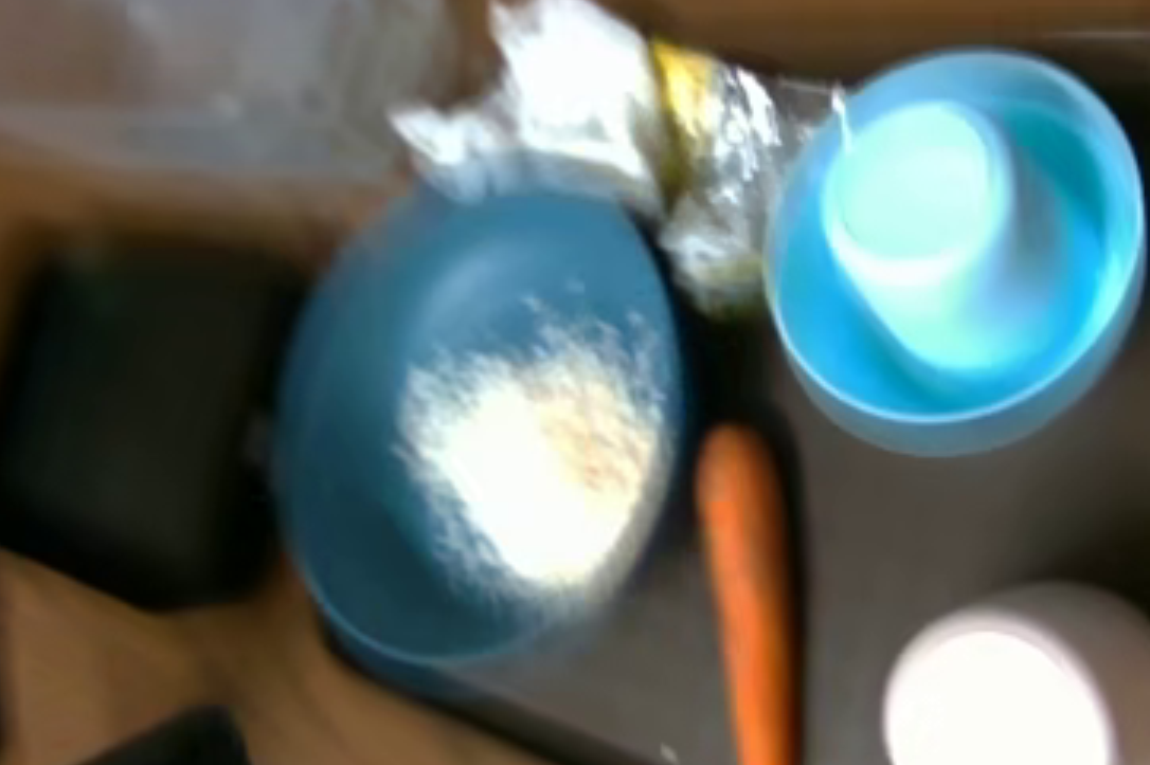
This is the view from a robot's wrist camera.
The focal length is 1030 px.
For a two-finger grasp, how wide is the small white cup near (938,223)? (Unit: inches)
The width of the small white cup near (938,223) is 2.2 inches.
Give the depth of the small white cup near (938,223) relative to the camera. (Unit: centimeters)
The small white cup near (938,223) sits 27.9 centimeters from the camera.
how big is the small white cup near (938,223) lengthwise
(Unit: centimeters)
Based on the photo, the length of the small white cup near (938,223) is estimated at 8.5 centimeters.
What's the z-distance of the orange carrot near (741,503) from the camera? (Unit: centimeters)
From the lens, the orange carrot near (741,503) is about 36.2 centimeters away.
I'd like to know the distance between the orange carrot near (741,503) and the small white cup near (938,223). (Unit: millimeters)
The actual distance between the orange carrot near (741,503) and the small white cup near (938,223) is close to 128 millimeters.
